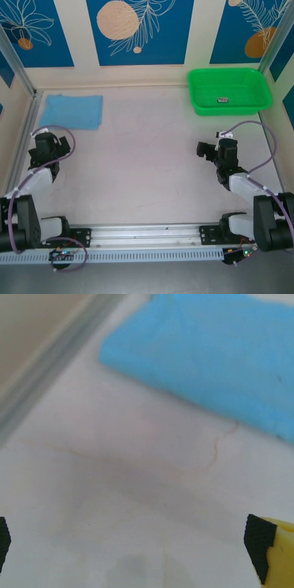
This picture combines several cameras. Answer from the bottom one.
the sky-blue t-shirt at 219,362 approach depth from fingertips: 0.187 m
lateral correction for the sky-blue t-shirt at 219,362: Right
